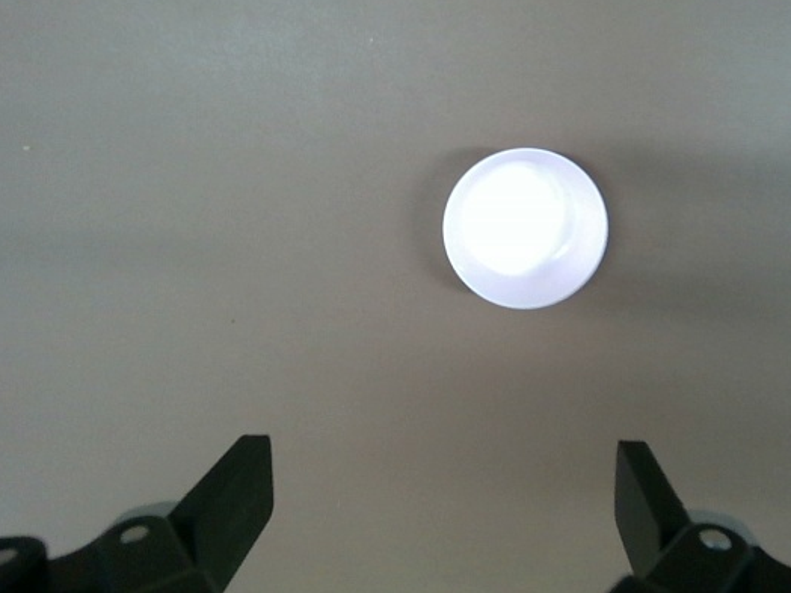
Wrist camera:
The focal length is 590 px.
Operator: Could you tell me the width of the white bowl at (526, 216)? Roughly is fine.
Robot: 12 cm
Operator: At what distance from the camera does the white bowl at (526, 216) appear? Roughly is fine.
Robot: 45 cm
